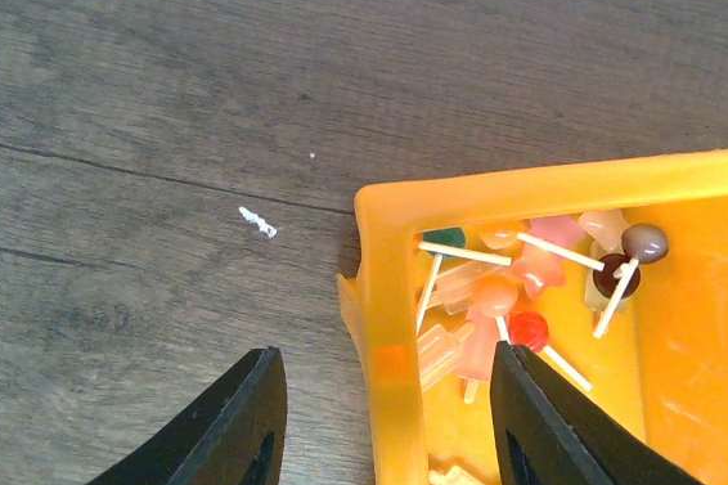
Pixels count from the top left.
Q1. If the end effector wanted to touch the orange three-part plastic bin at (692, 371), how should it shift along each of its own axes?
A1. right by 0.101 metres; down by 0.052 metres; forward by 0.054 metres

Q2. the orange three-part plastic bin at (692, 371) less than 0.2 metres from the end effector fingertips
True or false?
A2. true

